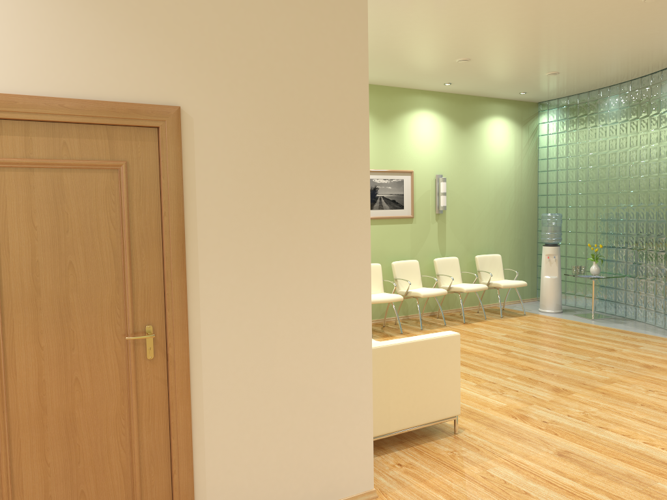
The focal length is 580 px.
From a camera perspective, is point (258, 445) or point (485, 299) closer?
point (258, 445)

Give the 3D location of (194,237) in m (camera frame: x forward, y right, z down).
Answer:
(2.69, -0.65, -0.06)

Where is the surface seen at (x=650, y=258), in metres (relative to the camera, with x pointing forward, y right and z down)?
(7.77, 4.26, 0.12)

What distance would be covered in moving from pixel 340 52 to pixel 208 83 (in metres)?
0.76

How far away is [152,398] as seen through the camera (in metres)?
2.64

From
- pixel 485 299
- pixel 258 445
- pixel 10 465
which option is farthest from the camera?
pixel 485 299

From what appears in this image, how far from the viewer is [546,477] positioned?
350 cm

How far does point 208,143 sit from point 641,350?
18.8 feet

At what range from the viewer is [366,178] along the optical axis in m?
3.15

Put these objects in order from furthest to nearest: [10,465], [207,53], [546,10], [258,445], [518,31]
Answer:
1. [518,31]
2. [546,10]
3. [258,445]
4. [207,53]
5. [10,465]

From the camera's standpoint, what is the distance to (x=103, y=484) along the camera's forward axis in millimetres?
2552

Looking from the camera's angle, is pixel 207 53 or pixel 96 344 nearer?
pixel 96 344

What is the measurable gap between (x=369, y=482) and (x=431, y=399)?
0.94m

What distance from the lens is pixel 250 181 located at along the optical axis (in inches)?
111

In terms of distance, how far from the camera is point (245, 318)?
2840 mm

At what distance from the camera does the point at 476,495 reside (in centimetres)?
330

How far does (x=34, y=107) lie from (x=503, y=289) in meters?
8.32

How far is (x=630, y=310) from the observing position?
8200mm

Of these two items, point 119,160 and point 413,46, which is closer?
point 119,160

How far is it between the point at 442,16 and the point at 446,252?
14.1ft

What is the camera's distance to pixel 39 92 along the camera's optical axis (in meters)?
2.34

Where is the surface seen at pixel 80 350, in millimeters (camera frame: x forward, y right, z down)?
(2475, -1084, 431)

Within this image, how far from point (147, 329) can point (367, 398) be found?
1.29 meters
